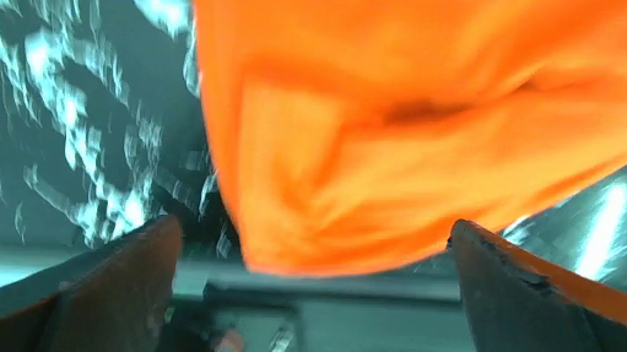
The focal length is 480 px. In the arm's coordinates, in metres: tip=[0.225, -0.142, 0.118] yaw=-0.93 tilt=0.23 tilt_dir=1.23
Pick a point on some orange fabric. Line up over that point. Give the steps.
Orange fabric: at (438, 44)
Going straight down, the gripper lands at: (347, 65)
Error right in the picture ≈ 0.042 m
Error up in the picture ≈ 0.014 m
Picture right, in the arm's axes = (cos(yaw), sin(yaw)) = (cos(-0.93), sin(-0.93)) = (0.598, -0.802)
Picture up, in the arm's axes = (-sin(yaw), cos(yaw)) = (0.802, 0.598)
Move = error right * picture right + error up * picture up = 0.042 * (0.598, -0.802) + 0.014 * (0.802, 0.598) = (0.036, -0.025) m
Goal = tip + move = (0.225, -0.142) + (0.036, -0.025) = (0.261, -0.167) m
Length of the move = sqrt(0.036^2 + (-0.025)^2) = 0.044 m
Already lined up (within 0.02 m)? 0.044 >= 0.02, so no
